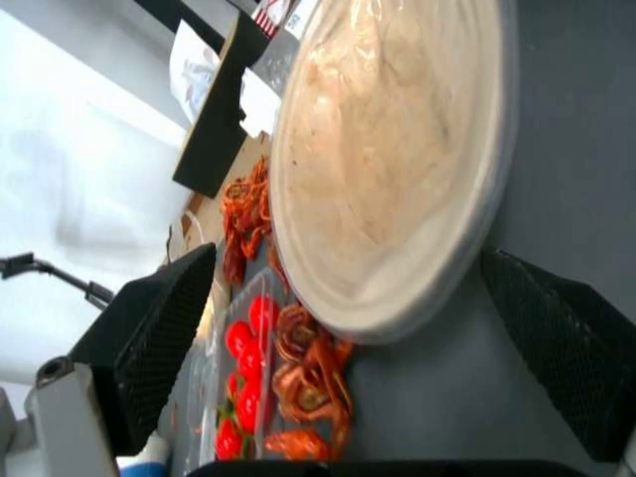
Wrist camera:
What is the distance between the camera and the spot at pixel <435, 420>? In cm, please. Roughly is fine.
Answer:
I'd estimate 17cm.
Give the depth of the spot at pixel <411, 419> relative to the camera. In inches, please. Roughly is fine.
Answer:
Close to 7in.
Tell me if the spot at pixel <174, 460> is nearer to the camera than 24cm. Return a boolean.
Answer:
False
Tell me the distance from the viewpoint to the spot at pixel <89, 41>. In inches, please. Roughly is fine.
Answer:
Somewhere near 23in.
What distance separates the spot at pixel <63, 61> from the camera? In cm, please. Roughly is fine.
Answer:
It's 54cm away.
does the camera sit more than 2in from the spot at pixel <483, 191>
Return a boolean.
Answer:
True
